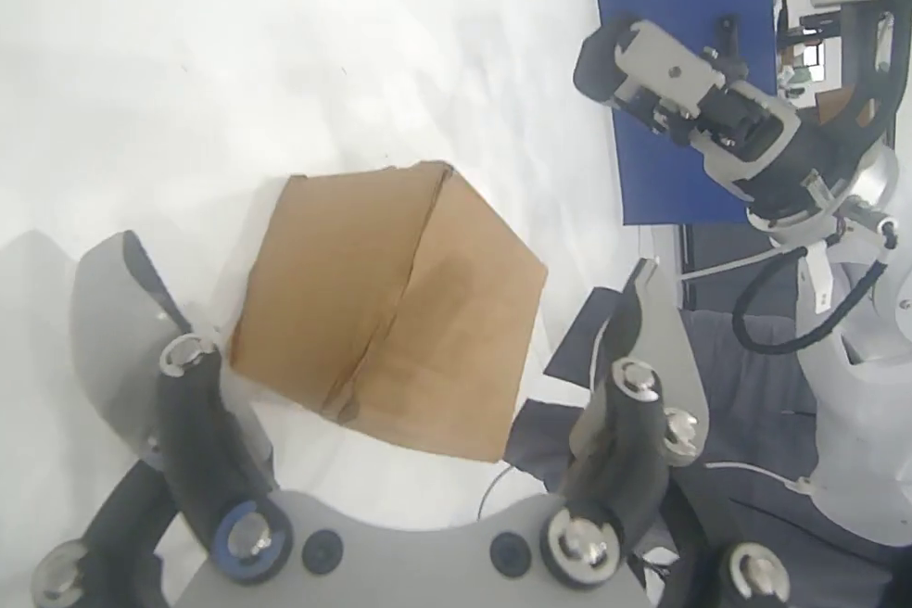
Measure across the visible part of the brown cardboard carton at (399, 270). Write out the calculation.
Real size: about 8.3 cm
Edges: (358, 429), (428, 162)
Apparent size = sqrt((428 - 358)^2 + (429 - 162)^2) = 276 px
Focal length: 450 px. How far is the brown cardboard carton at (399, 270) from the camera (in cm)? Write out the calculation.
Distance = focal length * real size / apparent size = 450 * 8.3 / 276 = 13.5 cm
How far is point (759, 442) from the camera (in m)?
0.684
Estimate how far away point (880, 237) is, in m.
0.207
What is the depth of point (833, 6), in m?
0.218
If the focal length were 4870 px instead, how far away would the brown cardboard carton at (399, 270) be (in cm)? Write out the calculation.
Distance = focal length * real size / apparent size = 4870 * 8.3 / 276 = 146.5 cm
